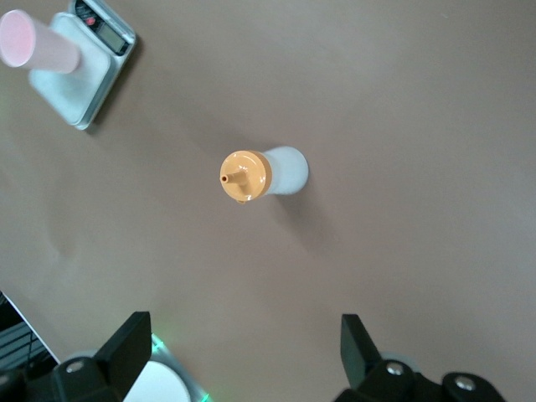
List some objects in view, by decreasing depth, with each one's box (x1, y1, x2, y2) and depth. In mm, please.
1. digital kitchen scale: [28, 0, 137, 130]; 539 mm
2. pink plastic cup: [0, 10, 80, 74]; 466 mm
3. white bottle yellow cap: [220, 151, 272, 204]; 332 mm

